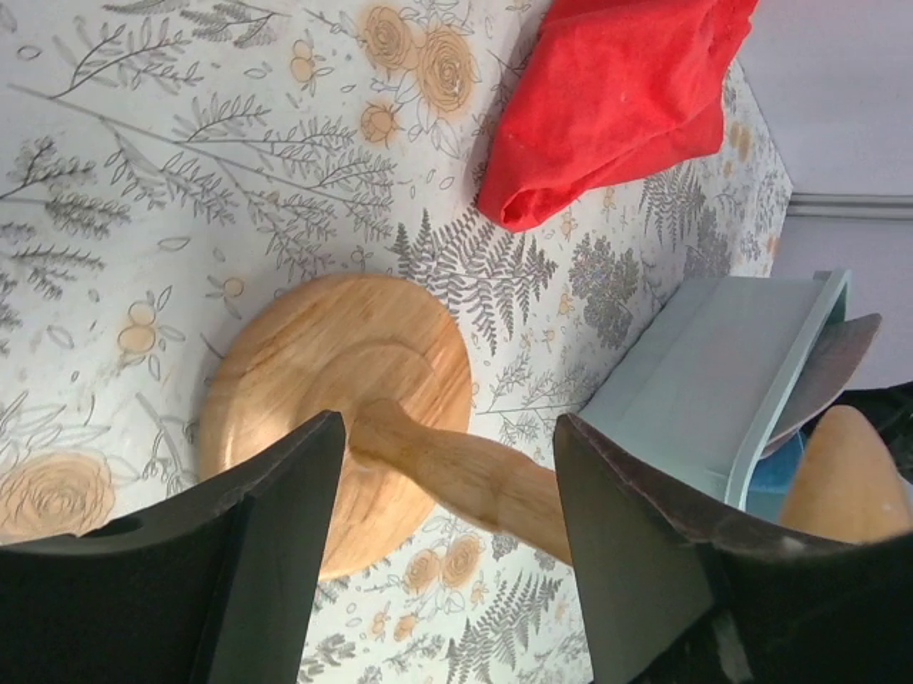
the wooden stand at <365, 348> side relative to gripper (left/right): left
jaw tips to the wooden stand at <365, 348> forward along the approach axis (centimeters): 9
